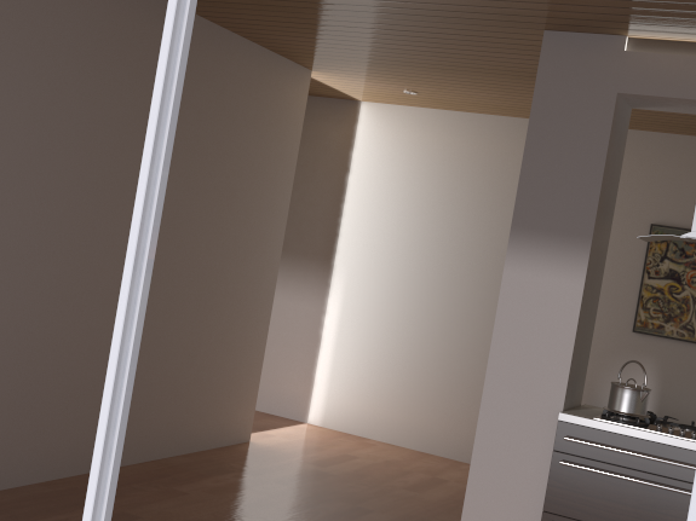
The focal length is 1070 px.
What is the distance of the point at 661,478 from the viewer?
480 cm

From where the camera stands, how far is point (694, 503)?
1.59 m

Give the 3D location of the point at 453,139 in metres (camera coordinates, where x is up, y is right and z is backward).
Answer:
(0.96, 0.83, -8.49)

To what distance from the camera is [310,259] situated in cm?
896

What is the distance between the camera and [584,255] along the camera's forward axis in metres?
5.07

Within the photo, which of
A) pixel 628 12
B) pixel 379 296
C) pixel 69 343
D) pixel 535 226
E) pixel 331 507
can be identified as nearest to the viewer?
pixel 628 12

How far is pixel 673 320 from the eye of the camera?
25.3 ft

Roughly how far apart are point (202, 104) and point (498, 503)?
9.74 ft

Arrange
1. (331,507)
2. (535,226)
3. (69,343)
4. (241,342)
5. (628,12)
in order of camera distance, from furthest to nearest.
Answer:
(241,342) > (331,507) > (69,343) > (535,226) > (628,12)

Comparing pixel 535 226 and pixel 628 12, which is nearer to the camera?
pixel 628 12

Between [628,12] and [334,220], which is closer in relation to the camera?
[628,12]

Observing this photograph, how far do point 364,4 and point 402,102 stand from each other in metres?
3.22

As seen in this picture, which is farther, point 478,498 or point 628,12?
point 478,498

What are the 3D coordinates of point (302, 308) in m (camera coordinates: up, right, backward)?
(-0.40, -0.38, -8.96)

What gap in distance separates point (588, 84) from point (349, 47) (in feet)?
6.18

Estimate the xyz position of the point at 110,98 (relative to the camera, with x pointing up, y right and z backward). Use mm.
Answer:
(863, -1263, -5709)

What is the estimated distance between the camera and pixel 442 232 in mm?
8487

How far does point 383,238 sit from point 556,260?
3635 mm

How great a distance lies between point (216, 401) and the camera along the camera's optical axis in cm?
720

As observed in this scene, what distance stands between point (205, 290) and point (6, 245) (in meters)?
1.85

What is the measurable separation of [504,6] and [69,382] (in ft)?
9.82

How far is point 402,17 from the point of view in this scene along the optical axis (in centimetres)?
546

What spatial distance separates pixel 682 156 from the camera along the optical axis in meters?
7.76
